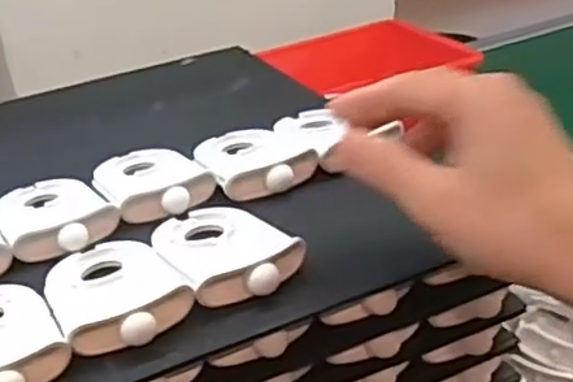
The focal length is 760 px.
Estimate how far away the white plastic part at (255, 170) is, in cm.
45.4
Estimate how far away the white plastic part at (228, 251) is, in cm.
37.8
